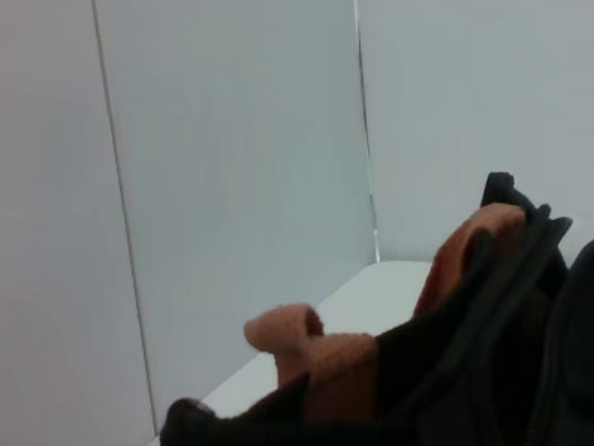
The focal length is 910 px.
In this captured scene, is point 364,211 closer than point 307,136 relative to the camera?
No

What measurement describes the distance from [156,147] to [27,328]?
0.518 feet

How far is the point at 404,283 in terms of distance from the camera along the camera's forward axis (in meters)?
0.873

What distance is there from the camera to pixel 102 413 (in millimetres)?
557

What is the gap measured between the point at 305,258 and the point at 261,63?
18.3 cm

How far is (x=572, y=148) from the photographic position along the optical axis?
33.62 inches

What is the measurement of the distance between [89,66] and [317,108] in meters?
0.321

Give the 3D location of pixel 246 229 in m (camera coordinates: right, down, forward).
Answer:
(-0.040, 0.005, 0.710)

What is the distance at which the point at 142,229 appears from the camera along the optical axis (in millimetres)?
588

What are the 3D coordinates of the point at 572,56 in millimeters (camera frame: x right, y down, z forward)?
(248, -151, 830)

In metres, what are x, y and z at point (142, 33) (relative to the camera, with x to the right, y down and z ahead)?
(-0.099, -0.122, 0.582)

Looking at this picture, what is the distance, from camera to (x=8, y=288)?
1.583ft

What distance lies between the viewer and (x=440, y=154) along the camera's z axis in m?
0.903

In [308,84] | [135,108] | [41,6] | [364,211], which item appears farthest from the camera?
[364,211]

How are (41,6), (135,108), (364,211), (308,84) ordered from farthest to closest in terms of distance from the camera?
(364,211) → (308,84) → (135,108) → (41,6)

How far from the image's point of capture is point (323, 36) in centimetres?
82.9

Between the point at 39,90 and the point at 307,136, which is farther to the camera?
the point at 307,136

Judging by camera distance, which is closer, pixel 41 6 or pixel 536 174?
pixel 41 6

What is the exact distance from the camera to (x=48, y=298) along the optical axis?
1.675 feet

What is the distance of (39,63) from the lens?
0.498 metres

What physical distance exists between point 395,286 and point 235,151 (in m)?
0.250

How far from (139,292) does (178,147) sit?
0.106m

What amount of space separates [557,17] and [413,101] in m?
0.154
